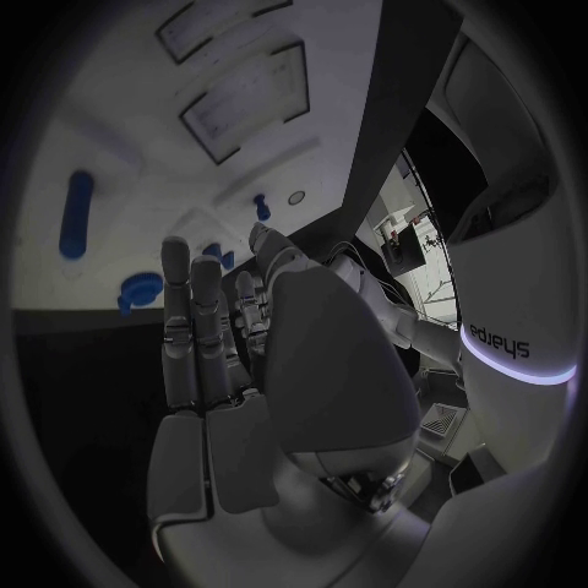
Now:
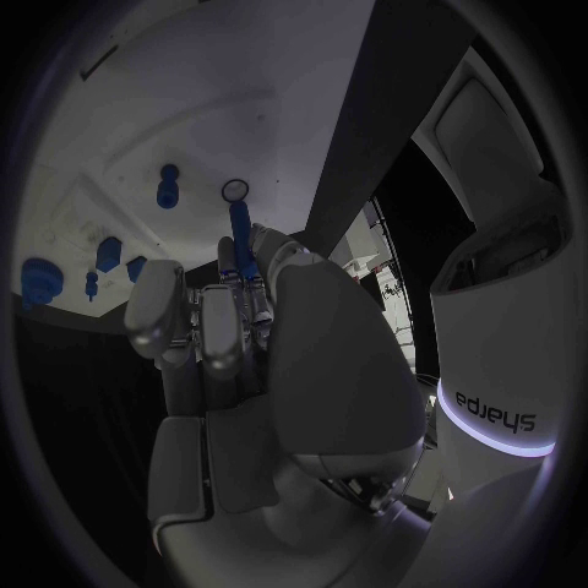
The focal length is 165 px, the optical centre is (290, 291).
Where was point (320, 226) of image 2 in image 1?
[354, 200]
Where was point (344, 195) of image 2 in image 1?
[370, 175]
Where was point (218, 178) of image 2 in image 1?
[286, 194]
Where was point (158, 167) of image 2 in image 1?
[252, 197]
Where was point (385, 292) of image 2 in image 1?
[425, 244]
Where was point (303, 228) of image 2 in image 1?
[340, 205]
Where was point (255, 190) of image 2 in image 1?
[308, 193]
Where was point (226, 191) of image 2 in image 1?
[291, 200]
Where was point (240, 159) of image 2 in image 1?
[300, 180]
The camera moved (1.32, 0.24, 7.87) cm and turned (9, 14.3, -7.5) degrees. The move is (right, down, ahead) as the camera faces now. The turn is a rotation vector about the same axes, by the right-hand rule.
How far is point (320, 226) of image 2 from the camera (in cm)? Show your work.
Match in image 1: (354, 200)
Lens distortion: too large to triangulate
Estimated depth ≈ 24.9 cm
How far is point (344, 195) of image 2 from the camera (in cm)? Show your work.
Match in image 1: (370, 175)
Lens distortion: too large to triangulate
Estimated depth ≈ 19.4 cm
